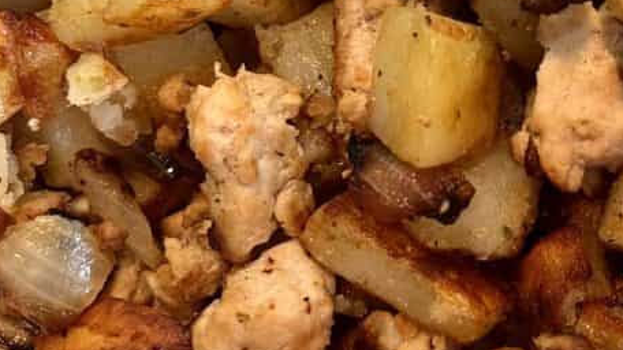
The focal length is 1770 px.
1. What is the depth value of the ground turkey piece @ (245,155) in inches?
9.2in
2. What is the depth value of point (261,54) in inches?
10.0in
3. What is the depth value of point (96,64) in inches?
9.4in
